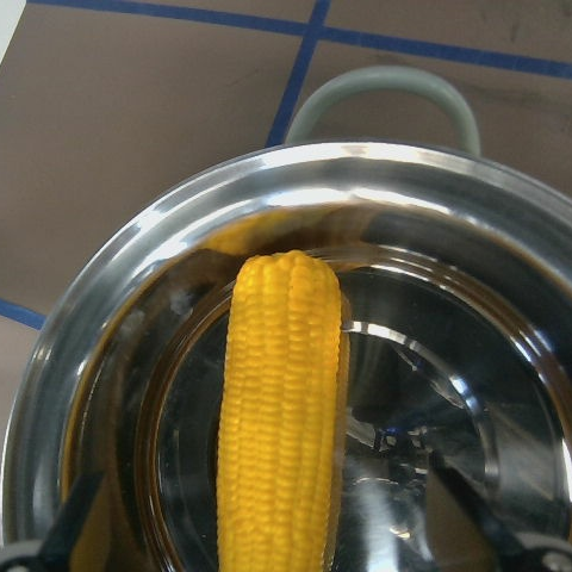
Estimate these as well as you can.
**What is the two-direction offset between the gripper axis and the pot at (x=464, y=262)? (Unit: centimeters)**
right: 8 cm; up: 6 cm

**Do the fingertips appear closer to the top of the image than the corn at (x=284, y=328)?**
no

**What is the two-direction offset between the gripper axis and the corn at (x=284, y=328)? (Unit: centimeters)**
right: 1 cm; up: 3 cm

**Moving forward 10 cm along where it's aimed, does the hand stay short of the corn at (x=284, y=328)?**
no

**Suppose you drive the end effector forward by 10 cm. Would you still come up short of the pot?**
no

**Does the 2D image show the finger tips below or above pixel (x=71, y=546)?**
above

